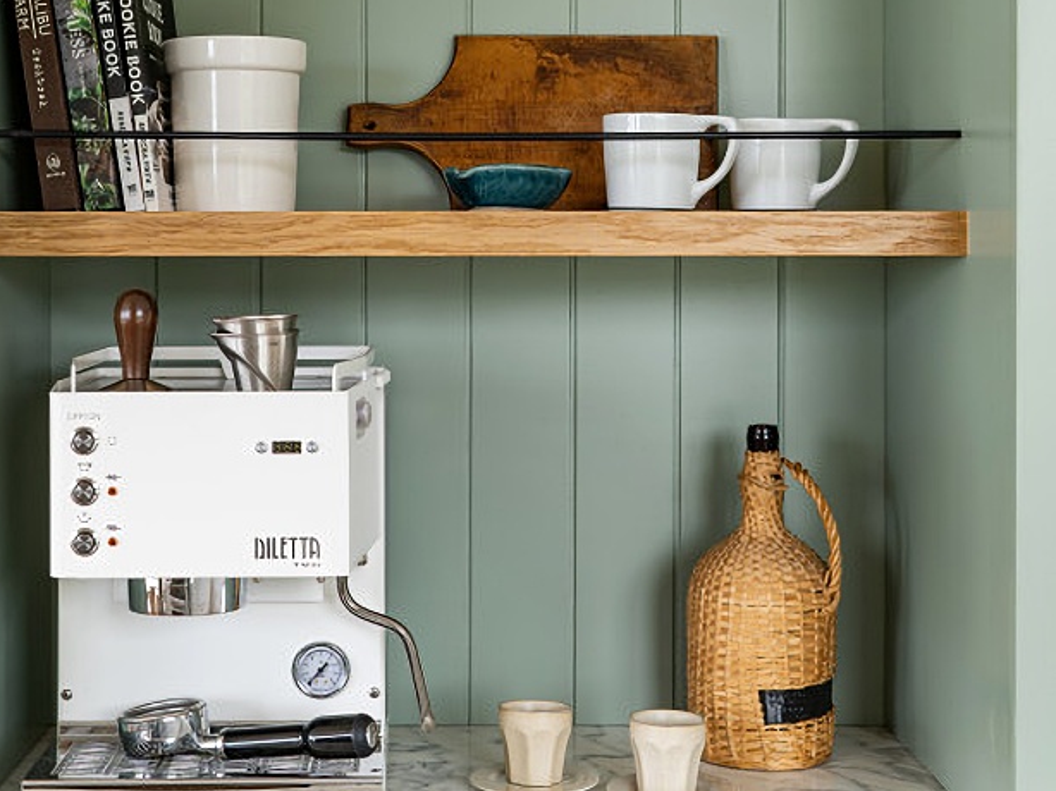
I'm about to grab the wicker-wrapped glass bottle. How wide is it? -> 0.4ft
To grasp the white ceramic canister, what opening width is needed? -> 0.3ft
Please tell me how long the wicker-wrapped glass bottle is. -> 0.9ft
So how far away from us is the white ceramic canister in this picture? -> 6.8ft
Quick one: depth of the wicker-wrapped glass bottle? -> 7.1ft
